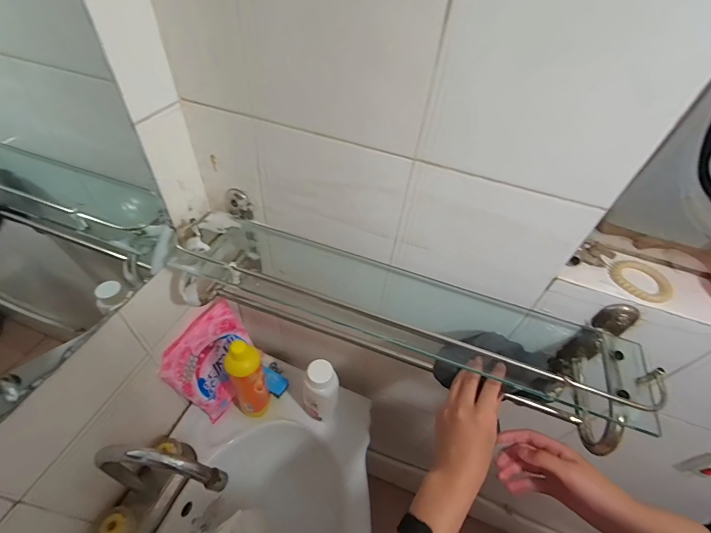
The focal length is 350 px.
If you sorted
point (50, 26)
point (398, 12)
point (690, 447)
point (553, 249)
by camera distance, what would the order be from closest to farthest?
point (398, 12)
point (553, 249)
point (50, 26)
point (690, 447)

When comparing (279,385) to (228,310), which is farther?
(279,385)

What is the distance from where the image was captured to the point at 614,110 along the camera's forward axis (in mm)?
325

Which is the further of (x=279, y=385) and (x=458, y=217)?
(x=279, y=385)

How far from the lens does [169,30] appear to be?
0.377m

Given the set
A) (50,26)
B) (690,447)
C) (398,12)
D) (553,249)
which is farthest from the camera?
(690,447)

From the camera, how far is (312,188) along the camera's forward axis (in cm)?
46.3

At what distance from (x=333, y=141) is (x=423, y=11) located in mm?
155

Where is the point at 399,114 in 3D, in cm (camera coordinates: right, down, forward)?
(4.5, -15.6, 35.7)

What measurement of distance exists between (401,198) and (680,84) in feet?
0.837

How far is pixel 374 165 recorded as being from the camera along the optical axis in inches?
15.97

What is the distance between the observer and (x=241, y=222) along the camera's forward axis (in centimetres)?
51.5

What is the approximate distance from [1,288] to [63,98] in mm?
1338

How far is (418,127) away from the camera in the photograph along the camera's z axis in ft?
1.154

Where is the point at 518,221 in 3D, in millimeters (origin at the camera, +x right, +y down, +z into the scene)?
(183, -51, 390)

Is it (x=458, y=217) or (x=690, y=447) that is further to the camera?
(x=690, y=447)

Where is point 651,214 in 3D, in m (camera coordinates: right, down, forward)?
(0.352, -0.063, 0.413)

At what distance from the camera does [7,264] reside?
1361 mm

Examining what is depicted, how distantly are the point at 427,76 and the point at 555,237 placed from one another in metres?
0.226

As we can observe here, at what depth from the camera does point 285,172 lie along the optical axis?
1.501 ft

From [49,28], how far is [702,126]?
0.771m

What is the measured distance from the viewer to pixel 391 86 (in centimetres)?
34.6

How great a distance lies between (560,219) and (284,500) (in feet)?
2.489
